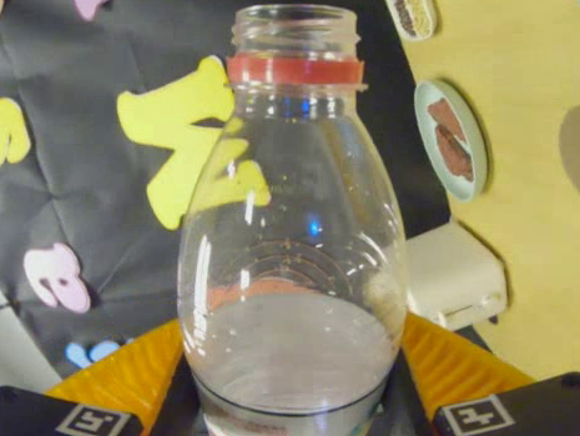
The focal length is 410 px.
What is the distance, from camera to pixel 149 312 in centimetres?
106.8

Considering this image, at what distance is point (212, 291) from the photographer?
0.092 metres

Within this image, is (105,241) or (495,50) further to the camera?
(105,241)

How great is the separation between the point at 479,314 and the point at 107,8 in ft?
3.411

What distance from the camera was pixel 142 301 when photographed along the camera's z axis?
105.8 centimetres

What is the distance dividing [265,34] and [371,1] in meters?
0.760

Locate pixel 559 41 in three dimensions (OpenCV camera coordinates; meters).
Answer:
(0.217, -0.147, 0.243)

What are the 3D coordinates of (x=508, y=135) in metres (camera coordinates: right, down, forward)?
(0.243, -0.095, 0.399)

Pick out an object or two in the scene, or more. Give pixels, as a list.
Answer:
- clear plastic bottle (290, 246)

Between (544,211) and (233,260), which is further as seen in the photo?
(544,211)

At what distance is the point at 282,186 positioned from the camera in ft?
0.281

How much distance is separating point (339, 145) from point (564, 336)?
0.473m

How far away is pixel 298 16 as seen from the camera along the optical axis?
0.078 m

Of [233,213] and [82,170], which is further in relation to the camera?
[82,170]

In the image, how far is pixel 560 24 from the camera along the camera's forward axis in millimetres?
229

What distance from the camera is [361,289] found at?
0.300 ft

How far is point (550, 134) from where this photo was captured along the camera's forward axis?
31.5 centimetres

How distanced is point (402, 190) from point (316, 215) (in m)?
0.757
